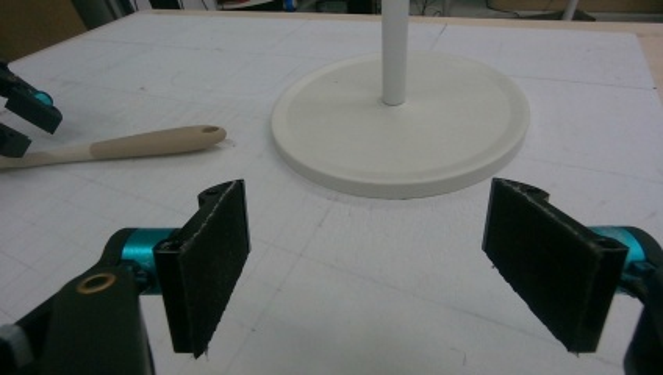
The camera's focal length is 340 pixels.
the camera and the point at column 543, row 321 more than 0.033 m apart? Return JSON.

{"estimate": true}

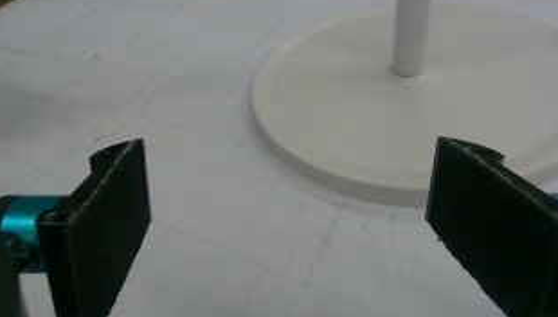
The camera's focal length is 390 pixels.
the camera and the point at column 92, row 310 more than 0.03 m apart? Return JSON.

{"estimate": true}

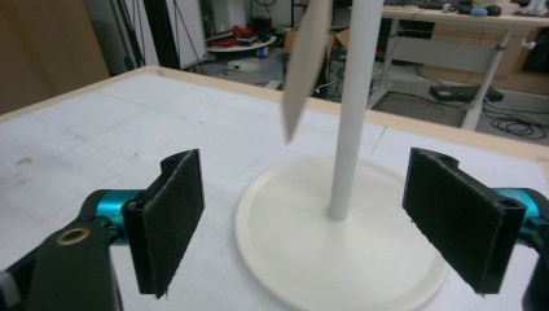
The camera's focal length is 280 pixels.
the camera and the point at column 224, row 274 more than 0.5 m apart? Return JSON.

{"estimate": false}

